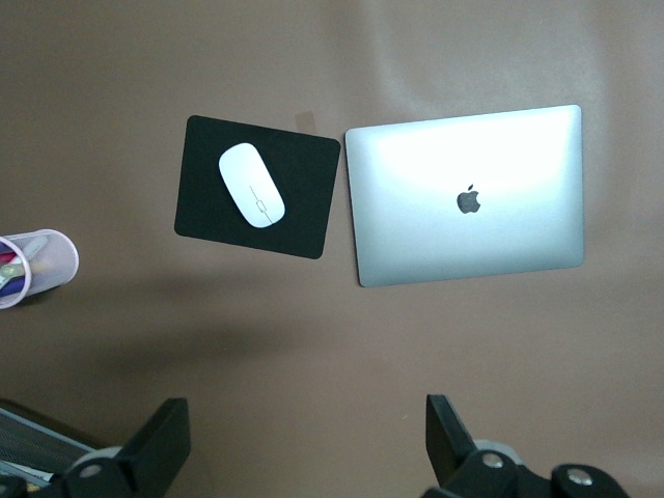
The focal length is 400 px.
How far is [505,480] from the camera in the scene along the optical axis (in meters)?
0.096

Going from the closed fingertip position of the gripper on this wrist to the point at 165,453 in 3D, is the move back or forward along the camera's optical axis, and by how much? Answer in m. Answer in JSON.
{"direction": "back", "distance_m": 0.036}

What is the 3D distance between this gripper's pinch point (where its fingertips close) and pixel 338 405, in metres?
0.448

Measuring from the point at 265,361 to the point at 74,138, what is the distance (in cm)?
40.1

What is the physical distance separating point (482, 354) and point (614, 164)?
304 mm

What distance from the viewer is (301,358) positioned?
574 millimetres

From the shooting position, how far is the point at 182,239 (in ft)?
1.816

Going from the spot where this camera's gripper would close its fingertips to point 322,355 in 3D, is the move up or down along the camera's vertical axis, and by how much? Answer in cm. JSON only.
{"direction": "down", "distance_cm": 8.3}

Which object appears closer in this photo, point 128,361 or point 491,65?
point 491,65

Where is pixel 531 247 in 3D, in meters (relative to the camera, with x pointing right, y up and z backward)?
(0.261, 0.008, -0.533)

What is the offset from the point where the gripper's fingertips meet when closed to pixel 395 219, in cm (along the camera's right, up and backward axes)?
(9.0, 10.7, -36.8)

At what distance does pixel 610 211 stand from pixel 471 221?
0.607 feet

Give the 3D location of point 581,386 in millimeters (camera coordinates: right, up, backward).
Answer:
(349, -189, -566)

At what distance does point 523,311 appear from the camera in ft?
1.811

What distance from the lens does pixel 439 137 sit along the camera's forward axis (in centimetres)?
51.5

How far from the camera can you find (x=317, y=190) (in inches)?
21.09

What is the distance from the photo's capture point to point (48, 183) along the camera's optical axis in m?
0.548

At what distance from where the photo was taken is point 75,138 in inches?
21.15

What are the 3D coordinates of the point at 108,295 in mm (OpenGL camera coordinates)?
(-324, -60, -570)

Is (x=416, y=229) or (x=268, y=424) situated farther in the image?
(x=268, y=424)

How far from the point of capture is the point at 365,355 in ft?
1.869

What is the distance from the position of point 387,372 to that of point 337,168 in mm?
294

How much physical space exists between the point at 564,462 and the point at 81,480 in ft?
2.220

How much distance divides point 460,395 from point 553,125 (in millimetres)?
387

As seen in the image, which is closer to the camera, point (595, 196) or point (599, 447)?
point (595, 196)
